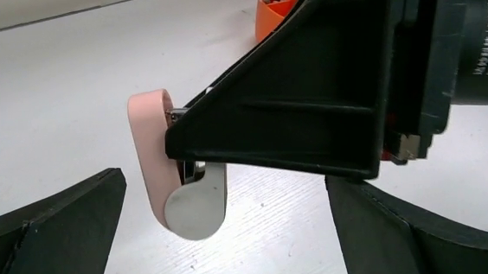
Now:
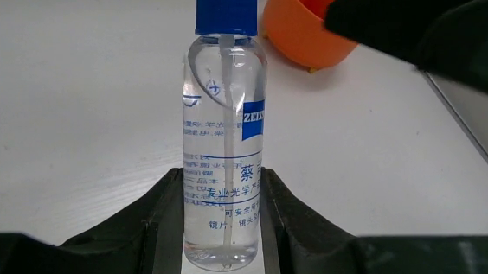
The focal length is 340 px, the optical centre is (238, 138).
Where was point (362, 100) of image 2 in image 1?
hidden
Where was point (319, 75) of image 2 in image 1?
hidden
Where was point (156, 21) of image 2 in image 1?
[163, 64]
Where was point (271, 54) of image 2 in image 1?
hidden
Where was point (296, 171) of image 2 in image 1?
hidden
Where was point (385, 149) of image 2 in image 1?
hidden
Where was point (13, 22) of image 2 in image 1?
[53, 95]
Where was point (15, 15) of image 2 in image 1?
[54, 89]
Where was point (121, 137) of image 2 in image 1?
hidden
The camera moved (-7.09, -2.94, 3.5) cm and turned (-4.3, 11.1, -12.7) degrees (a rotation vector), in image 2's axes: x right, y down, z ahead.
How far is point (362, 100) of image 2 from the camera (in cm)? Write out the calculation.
Match in image 1: hidden, so can't triangulate
Depth ≈ 51.5 cm
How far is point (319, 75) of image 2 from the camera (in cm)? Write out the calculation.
Match in image 1: hidden, so can't triangulate
Depth ≈ 50.9 cm
